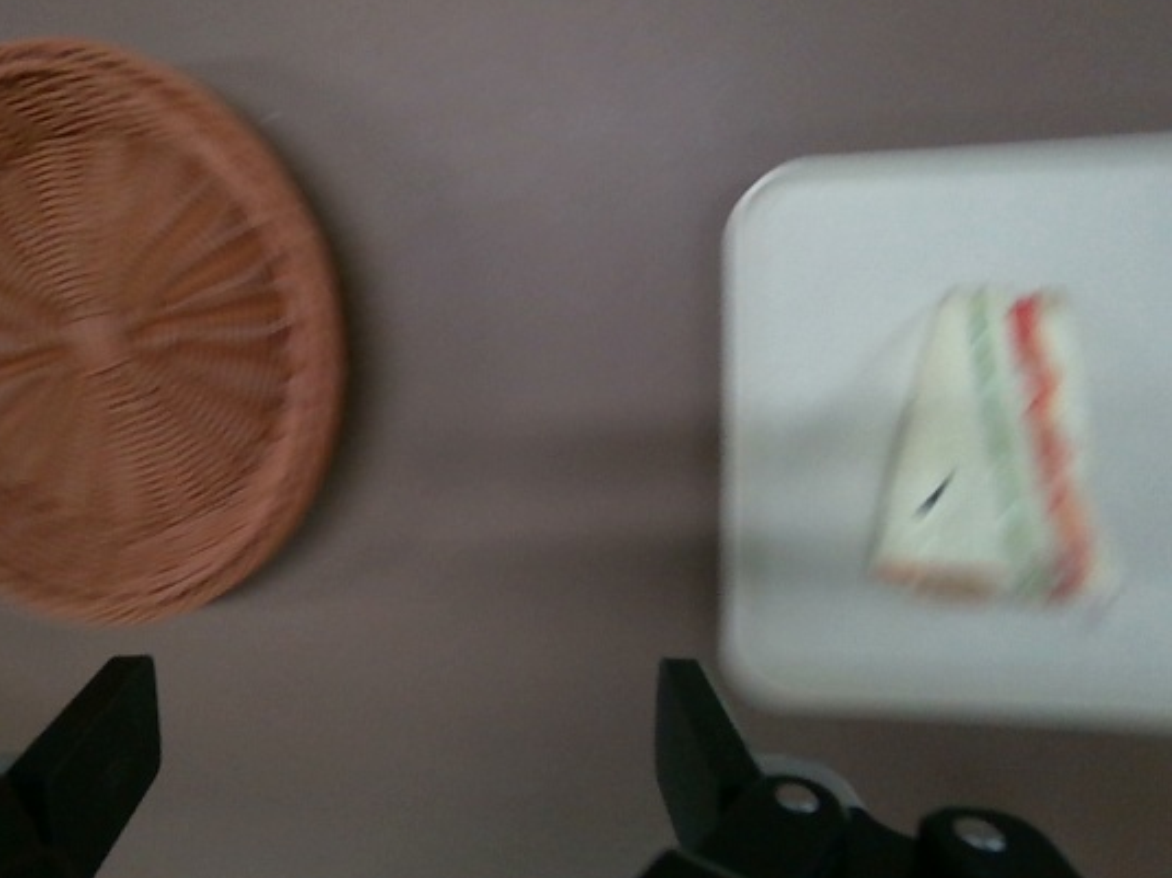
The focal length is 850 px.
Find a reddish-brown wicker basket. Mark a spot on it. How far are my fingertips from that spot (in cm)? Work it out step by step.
Where the fingertips would meet: at (414, 668), depth: about 16.3 cm
Reddish-brown wicker basket: at (77, 331), depth: about 47.0 cm
Forward = object depth - fingertip depth = 47.0 - 16.3 = 30.7 cm
Right of the fingertips: about -21.0 cm
Down from the fingertips: about -8.9 cm
Total distance = sqrt(forward^2 + right^2 + down^2) = sqrt(30.7^2 + (-21.0)^2 + (-8.9)^2) = 38.2 cm
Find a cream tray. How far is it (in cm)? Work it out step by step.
Location: (822, 298)
Edge pixels: (946, 152), (946, 717)
Apparent size = 717 - 152 = 565 px
True size: about 27.3 cm
Distance = focal length * true size / apparent size = 850 * 27.3 / 565 = 41.1 cm
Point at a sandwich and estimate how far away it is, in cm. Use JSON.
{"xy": [997, 454], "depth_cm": 39.6}
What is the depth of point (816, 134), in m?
0.389
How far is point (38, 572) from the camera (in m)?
0.463
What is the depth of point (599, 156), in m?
0.408
